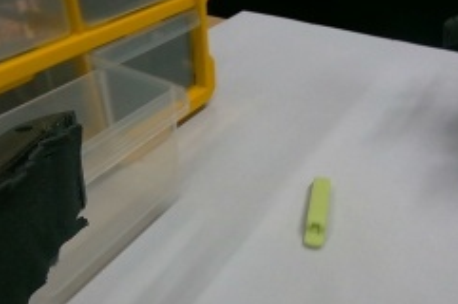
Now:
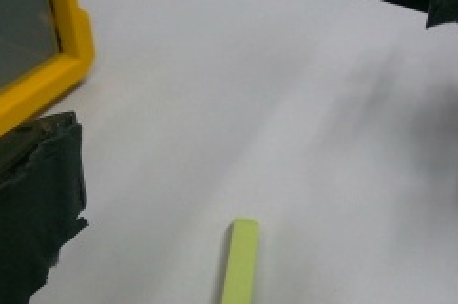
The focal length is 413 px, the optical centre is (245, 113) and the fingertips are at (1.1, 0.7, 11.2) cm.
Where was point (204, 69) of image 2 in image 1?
[288, 95]
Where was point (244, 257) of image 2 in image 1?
[321, 196]
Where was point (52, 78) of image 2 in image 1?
[188, 101]
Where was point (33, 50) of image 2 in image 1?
[177, 83]
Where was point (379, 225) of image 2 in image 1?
[415, 185]
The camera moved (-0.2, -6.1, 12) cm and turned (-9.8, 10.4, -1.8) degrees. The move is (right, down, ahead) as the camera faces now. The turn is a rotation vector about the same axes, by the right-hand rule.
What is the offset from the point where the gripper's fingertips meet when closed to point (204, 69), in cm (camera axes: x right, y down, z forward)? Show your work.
Match in image 1: (288, 95)
Lens distortion: small
With the camera's turn undone = (288, 95) rotated by (9.8, -10.4, 1.8) degrees = (214, 23)
Parallax in y = 23 - 69 = -46 px
Pixels from centre = 23 - 113 = -90 px
Depth = (focal length * move down - pixels from centre * move ahead) / parallax = (413 * (-6.1) - (-90) * 12) / (-46) = (-2519.3 - (-1080)) / (-46) = -1439.3 / (-46) = 31.3 cm
Right of the camera = (x - centre x) * depth / focal length = (204 - 245) * 31.3 / 413 = -3.1 cm
Down from the camera = (y - centre y) * depth / focal length = (69 - 113) * 31.3 / 413 = -3.3 cm
From the fingertips = (right, down, depth) - fingertips = (-3.1, -3.3, 31.3) - (1.1, 0.7, 11.2) = (-4.2, -4.0, 20.1) cm
Is that point where the fingertips would close? no
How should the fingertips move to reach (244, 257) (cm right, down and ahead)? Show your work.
Match in image 1: (321, 196)
Lens distortion: small
With the camera's turn undone = (321, 196) rotated by (9.8, -10.4, 1.8) degrees = (243, 124)
Parallax in y = 124 - 257 = -133 px
Pixels from centre = 124 - 113 = 11 px
Depth = (focal length * move down - pixels from centre * move ahead) / parallax = (413 * (-6.1) - 11 * 12) / (-133) = (-2519.3 - 132) / (-133) = -2651.3 / (-133) = 19.9 cm
Right of the camera = (x - centre x) * depth / focal length = (244 - 245) * 19.9 / 413 = 0.0 cm
Down from the camera = (y - centre y) * depth / focal length = (257 - 113) * 19.9 / 413 = 6.9 cm
From the fingertips = (right, down, depth) - fingertips = (0.0, 6.9, 19.9) - (1.1, 0.7, 11.2) = (-1.1, 6.2, 8.7) cm
Is that point where the fingertips would close? no
